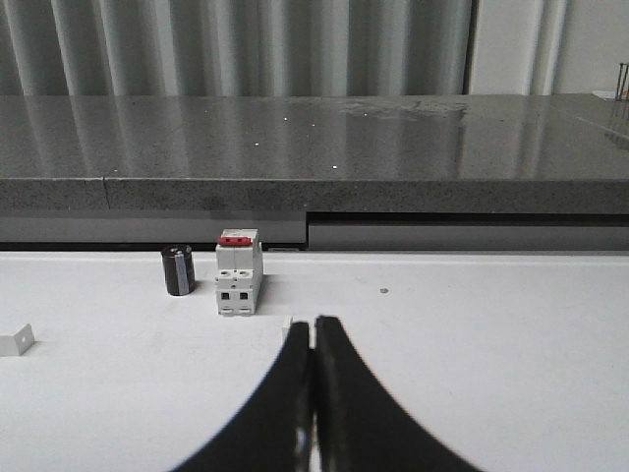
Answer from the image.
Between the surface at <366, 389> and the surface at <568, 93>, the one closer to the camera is the surface at <366, 389>.
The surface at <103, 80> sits 43.4 inches from the camera.
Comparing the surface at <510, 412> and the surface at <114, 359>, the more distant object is the surface at <114, 359>.
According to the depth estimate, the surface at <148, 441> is 13.1 inches from the camera.
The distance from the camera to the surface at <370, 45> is 41.2 inches.
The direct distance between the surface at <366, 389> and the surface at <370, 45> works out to 41.6 inches.
